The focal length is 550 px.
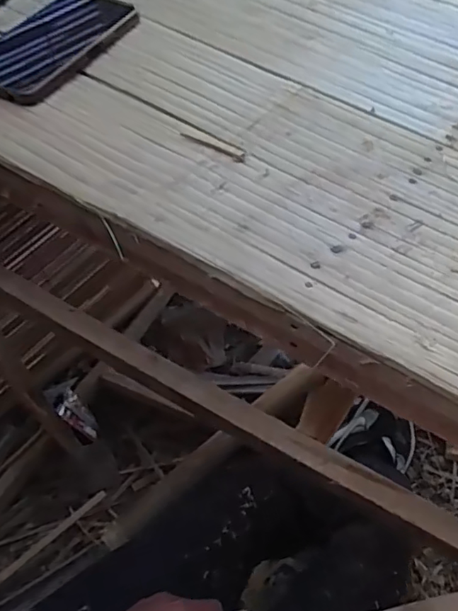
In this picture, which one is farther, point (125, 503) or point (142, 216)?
point (125, 503)

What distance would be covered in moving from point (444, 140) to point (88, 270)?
85.3 cm

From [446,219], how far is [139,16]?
1.226ft

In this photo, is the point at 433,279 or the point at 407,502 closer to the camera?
the point at 433,279

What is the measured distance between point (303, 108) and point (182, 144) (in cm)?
11.0

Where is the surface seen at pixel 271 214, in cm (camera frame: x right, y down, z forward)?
(3.6, -6.7, 41.9)

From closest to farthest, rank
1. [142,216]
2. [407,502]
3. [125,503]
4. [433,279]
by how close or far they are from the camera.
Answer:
[433,279] < [142,216] < [407,502] < [125,503]

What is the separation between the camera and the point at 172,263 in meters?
0.422

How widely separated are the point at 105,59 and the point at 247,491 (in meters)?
0.478

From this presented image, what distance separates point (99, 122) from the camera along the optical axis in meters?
0.508

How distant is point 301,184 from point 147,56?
0.223 metres

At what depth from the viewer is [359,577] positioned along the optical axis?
528 mm

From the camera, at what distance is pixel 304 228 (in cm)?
40.4

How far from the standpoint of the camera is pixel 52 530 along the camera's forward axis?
1.081 m

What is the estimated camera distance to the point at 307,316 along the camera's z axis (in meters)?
0.358

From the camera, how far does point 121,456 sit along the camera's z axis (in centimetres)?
120.5

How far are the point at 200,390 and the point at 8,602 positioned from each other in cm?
70.2

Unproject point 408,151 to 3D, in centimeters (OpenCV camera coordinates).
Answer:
(15.2, -12.8, 44.8)

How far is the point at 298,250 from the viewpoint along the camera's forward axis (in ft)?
1.278

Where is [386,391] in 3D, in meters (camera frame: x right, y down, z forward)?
(0.107, 0.058, 0.352)

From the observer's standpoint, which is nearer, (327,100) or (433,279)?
(433,279)

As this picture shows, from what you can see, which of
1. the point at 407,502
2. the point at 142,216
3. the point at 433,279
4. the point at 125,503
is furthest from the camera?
the point at 125,503

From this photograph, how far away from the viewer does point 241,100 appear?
0.506m
